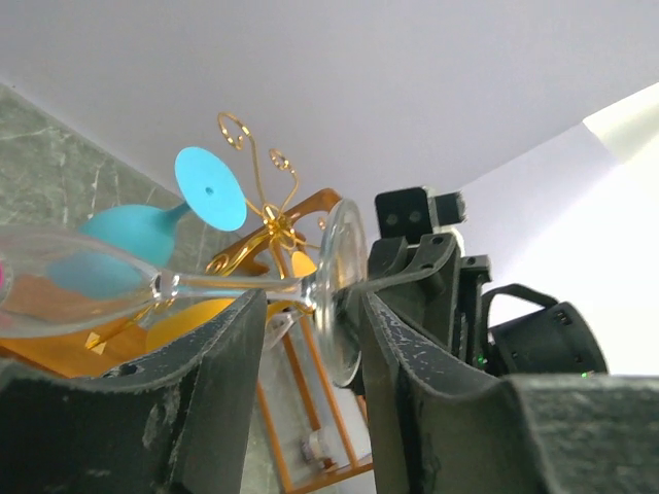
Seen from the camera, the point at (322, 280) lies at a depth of 15.4 cm.
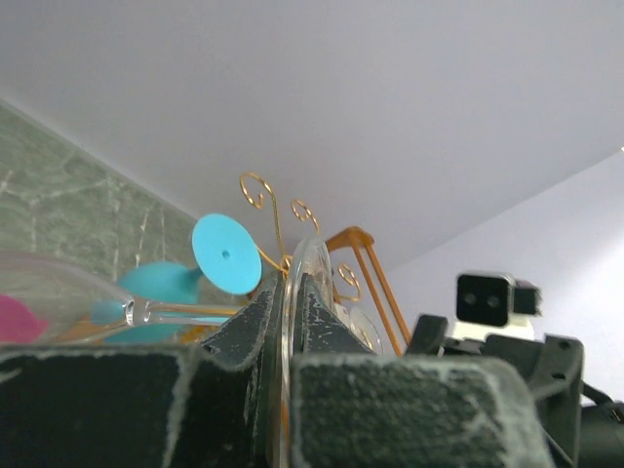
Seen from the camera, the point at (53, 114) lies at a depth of 65.9 cm.
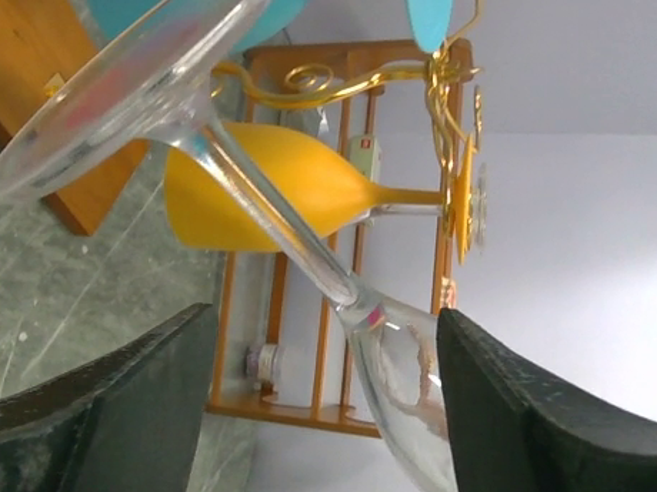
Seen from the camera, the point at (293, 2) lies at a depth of 26.9 cm.
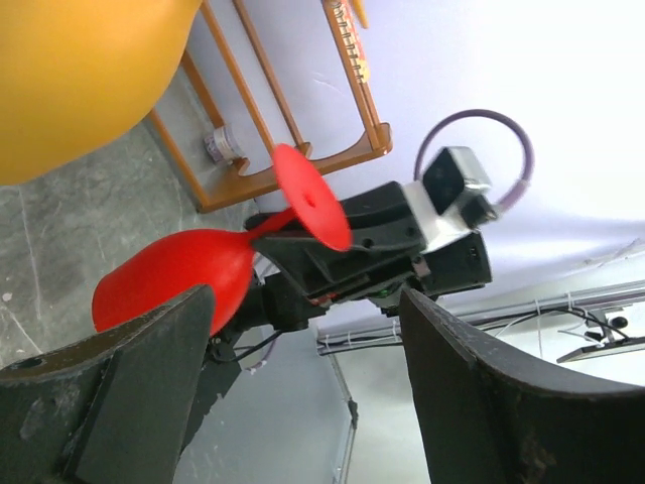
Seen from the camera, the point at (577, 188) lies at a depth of 77.4 cm.
